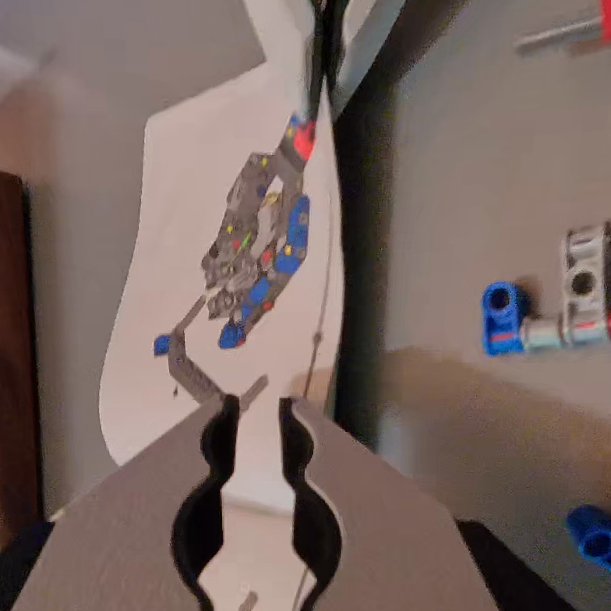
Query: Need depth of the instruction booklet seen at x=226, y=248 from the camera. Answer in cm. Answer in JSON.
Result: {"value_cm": 20.0}
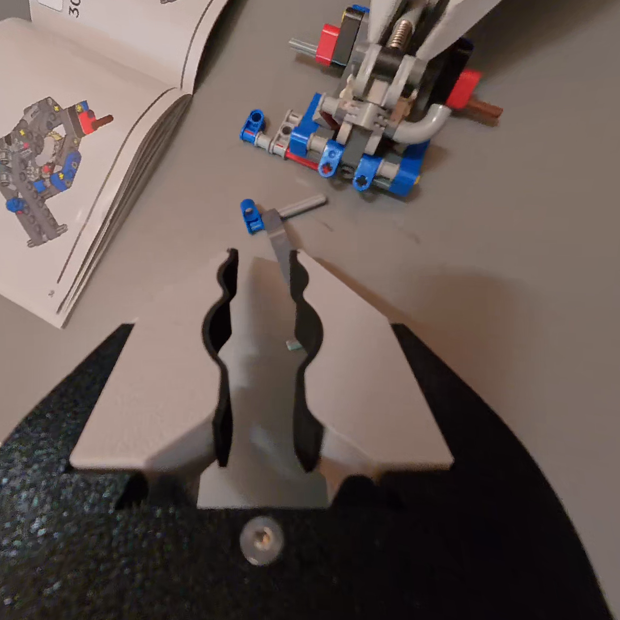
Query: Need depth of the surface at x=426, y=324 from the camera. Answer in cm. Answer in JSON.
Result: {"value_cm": 17.1}
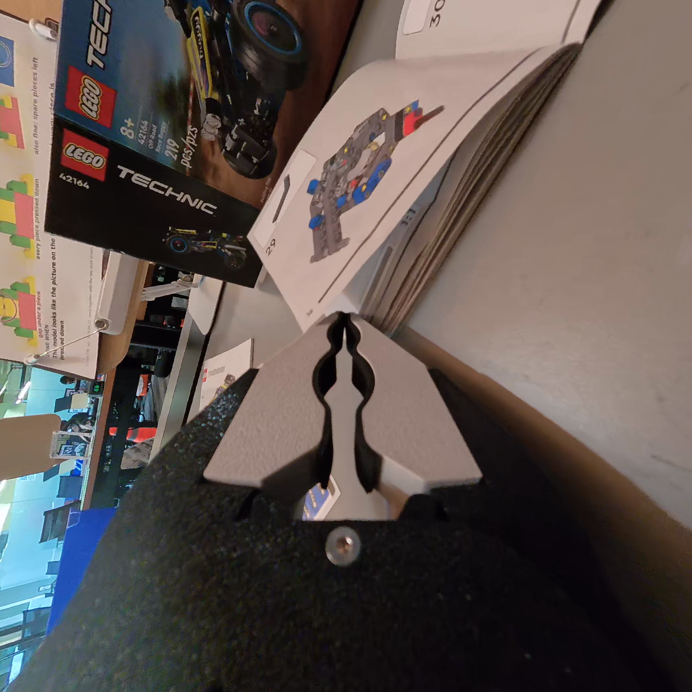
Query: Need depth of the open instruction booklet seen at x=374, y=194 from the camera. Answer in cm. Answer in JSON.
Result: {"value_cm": 11.3}
